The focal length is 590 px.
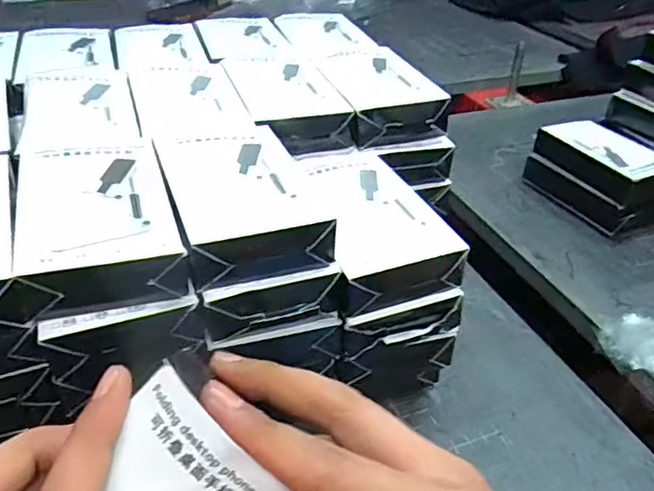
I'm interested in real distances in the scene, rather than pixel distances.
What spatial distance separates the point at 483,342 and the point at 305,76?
0.23m

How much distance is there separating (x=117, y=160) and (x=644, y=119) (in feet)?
1.61

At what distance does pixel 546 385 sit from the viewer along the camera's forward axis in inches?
15.11

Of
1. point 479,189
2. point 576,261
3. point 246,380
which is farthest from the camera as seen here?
point 479,189

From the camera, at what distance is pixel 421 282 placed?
1.029 feet

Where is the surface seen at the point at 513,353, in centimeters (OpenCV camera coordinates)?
(12.8, 7.4, 40.9)

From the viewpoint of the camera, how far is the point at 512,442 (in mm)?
349

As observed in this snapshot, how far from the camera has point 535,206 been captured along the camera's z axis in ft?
1.84

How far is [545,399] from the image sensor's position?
0.37 metres

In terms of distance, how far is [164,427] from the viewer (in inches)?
7.48

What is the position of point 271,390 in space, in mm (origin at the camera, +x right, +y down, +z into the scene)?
(-20, 53, 215)

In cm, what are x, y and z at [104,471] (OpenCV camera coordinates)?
(-7.0, 7.1, 18.7)

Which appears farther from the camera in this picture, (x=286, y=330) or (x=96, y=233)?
(x=286, y=330)

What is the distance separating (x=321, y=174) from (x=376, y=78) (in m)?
0.12

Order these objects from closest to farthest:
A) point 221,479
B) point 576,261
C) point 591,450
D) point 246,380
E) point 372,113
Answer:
point 221,479, point 246,380, point 591,450, point 372,113, point 576,261

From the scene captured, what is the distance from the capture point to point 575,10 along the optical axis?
4.429 feet

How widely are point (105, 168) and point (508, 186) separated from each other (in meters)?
0.40

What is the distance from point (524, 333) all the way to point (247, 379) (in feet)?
0.89

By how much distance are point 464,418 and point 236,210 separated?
0.19 meters

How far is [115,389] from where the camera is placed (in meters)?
0.19

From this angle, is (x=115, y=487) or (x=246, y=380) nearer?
(x=115, y=487)

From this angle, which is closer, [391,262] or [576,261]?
[391,262]

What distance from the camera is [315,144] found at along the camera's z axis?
399mm
